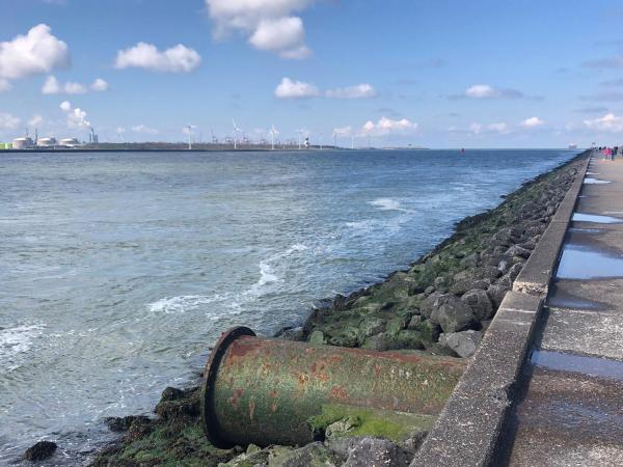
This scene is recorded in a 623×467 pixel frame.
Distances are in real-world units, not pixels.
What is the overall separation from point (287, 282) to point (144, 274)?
10.5 ft

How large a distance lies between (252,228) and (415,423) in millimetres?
17026

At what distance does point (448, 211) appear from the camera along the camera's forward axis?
28617mm

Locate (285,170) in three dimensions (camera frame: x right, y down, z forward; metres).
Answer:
(-3.48, -8.21, 76.23)

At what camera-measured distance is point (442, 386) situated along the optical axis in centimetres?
373

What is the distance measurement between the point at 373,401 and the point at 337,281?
9.00 meters

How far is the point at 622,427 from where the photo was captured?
128 inches

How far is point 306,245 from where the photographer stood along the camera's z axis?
56.4ft

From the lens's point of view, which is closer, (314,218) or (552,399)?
(552,399)

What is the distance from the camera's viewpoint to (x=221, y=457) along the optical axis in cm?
475

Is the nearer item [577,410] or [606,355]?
[577,410]

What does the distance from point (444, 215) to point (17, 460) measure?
76.6ft

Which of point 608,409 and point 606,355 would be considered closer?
point 608,409

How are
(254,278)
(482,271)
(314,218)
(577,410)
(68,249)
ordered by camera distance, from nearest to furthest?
(577,410) < (482,271) < (254,278) < (68,249) < (314,218)

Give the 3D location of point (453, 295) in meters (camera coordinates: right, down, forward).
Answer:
(1.68, 0.73, 7.02)

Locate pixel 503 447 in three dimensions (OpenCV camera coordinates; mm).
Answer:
(963, 1080, 2993)

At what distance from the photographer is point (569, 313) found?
5.26 metres

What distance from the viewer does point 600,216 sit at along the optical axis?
12.3 m

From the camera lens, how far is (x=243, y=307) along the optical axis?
34.0 feet

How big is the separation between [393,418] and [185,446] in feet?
7.69

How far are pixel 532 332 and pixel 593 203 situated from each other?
11.4 metres

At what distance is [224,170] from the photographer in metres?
74.1

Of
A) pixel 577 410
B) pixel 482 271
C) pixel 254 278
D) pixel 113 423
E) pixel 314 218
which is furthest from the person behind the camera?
pixel 314 218
